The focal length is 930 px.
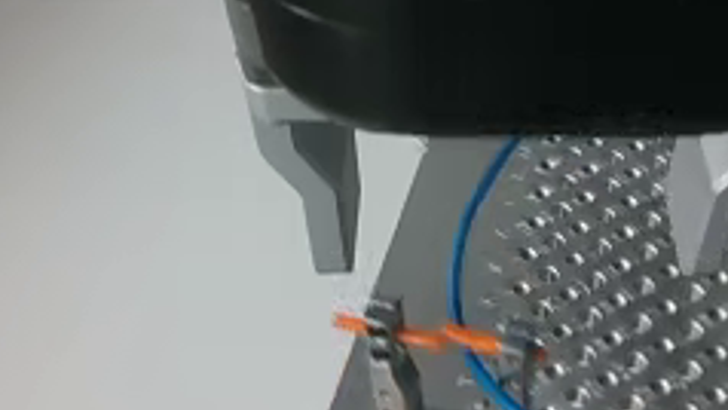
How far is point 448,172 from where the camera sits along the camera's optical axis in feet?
1.453

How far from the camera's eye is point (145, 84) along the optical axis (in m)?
1.763

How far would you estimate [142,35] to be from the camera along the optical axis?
73.44 inches

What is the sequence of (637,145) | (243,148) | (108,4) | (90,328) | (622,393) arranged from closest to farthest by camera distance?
(622,393), (637,145), (90,328), (243,148), (108,4)

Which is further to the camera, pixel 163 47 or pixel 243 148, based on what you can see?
pixel 163 47

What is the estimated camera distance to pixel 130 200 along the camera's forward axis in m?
1.554

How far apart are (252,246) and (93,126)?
17.07 inches

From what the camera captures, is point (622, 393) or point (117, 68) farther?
point (117, 68)

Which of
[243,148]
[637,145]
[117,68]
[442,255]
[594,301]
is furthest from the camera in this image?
[117,68]

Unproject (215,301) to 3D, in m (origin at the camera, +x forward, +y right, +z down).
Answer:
(1.388, -0.216, 0.141)

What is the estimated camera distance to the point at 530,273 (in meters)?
0.390

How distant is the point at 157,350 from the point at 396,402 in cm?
120.0

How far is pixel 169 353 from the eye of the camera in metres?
1.334

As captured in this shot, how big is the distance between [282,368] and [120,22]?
0.927 meters

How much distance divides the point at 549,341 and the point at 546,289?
27 mm

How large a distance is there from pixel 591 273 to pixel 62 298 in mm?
1173

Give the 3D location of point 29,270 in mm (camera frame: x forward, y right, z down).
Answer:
(1471, -506, 100)

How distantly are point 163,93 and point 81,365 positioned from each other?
587 mm

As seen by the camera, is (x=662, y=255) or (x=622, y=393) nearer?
(x=622, y=393)

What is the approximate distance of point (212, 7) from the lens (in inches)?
74.65

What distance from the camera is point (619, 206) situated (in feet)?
1.351

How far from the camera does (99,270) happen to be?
1.453m

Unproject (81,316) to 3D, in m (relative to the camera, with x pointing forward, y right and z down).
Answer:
(1.397, -0.408, 0.162)
